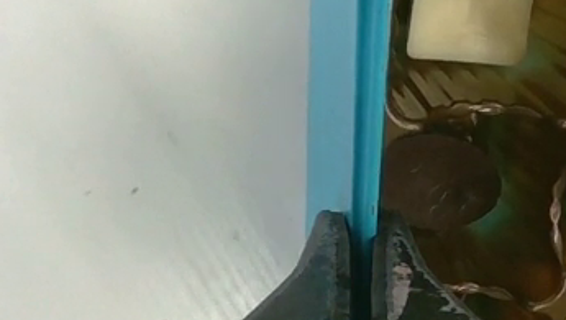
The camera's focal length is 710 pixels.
distance camera the spot at (255, 148)
27.7 cm
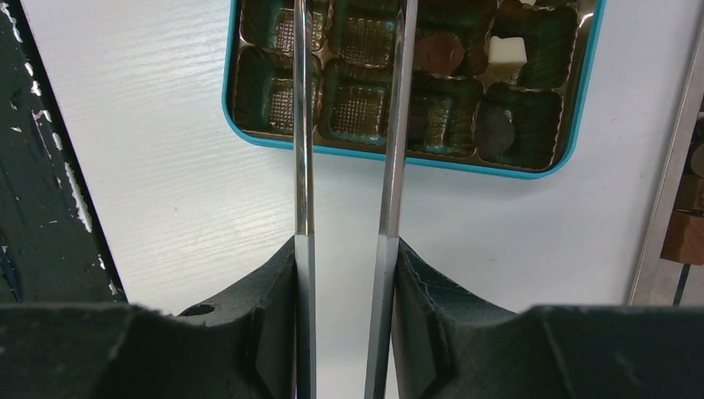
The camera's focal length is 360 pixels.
distance camera the spot at (157, 302)
24.8 cm
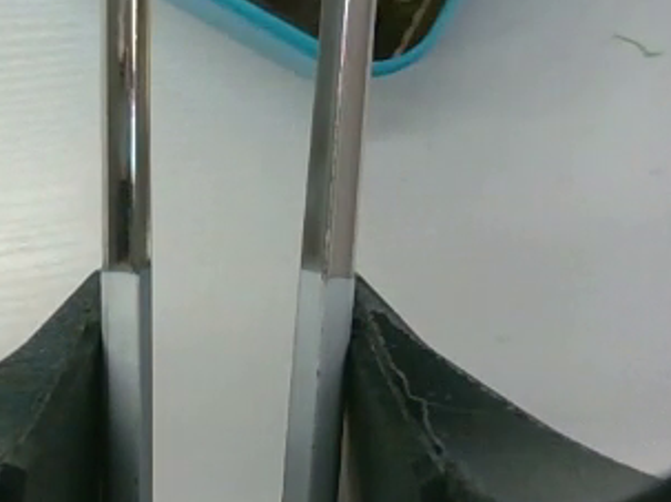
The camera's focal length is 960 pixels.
distance camera the spot at (275, 383)
31.4 cm
